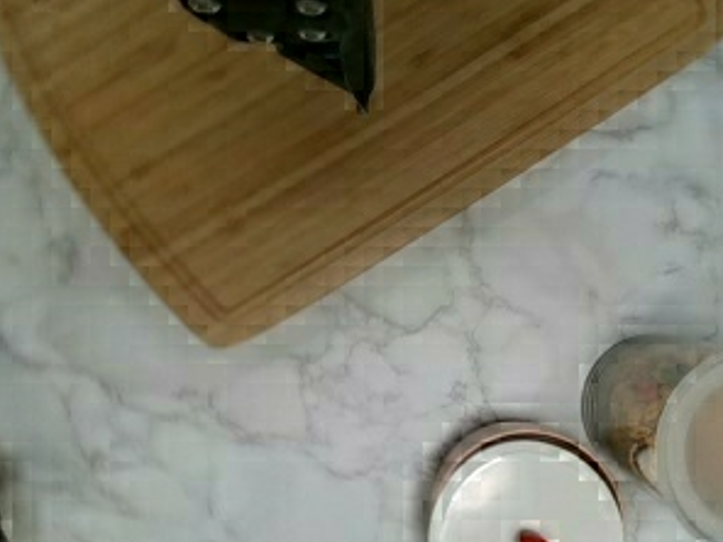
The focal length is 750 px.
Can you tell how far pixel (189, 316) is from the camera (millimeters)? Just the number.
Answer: 480
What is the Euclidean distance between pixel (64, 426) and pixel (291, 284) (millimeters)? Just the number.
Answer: 172
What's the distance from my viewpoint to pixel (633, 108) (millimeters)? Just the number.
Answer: 486
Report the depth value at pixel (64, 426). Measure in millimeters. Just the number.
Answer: 498
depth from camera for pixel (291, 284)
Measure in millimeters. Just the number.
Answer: 482
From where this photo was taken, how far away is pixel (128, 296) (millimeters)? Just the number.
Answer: 496
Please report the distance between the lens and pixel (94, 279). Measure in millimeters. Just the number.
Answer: 497
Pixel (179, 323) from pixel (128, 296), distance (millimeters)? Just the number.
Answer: 37
